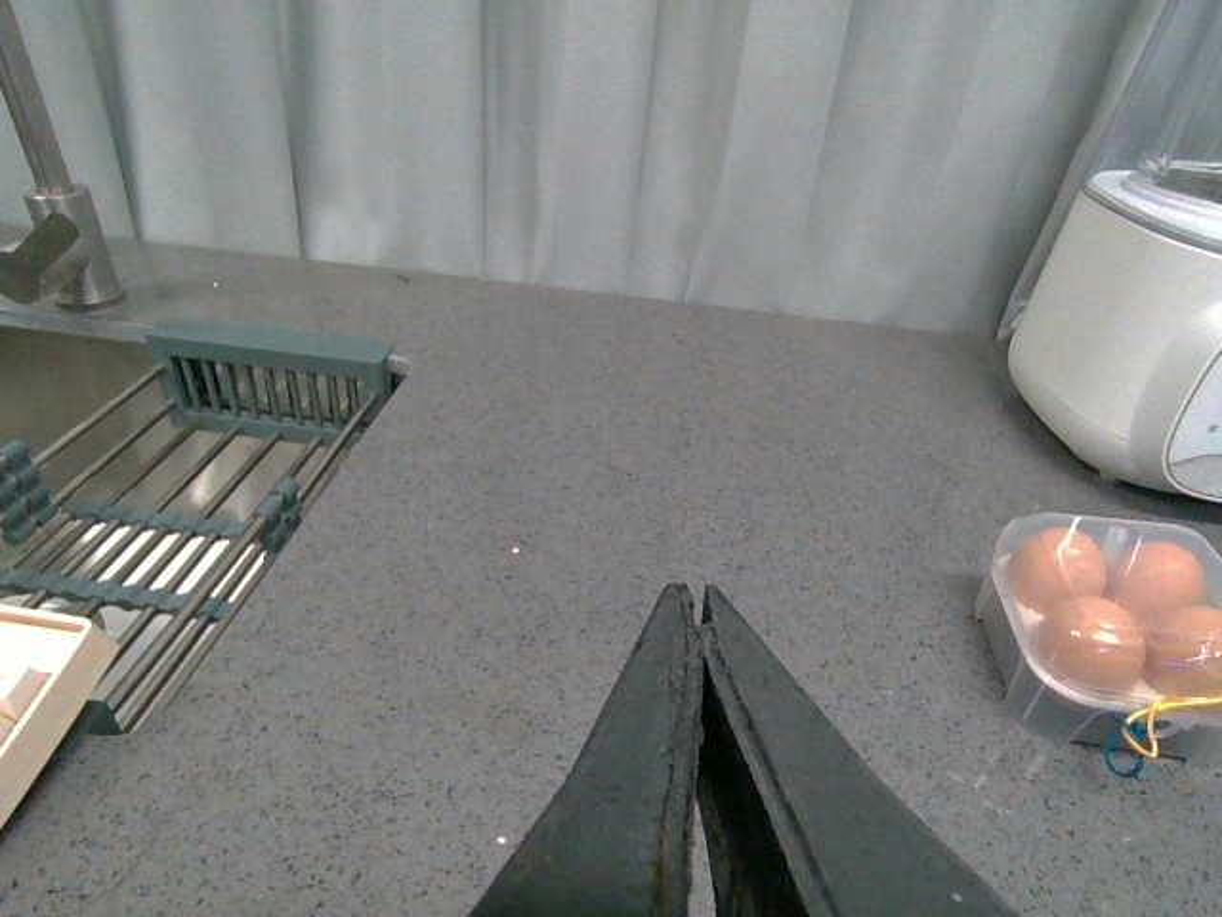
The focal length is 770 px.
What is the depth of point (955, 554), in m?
0.439
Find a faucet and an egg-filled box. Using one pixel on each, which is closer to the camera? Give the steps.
Faucet: at (62, 258), depth ~ 58.2 cm
Egg-filled box: at (1100, 616), depth ~ 32.0 cm
Compare the depths: 32.0 < 58.2
Answer: egg-filled box
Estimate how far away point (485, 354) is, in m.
0.608
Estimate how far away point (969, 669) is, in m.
0.367
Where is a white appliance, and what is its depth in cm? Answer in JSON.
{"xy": [1117, 335], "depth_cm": 47.3}
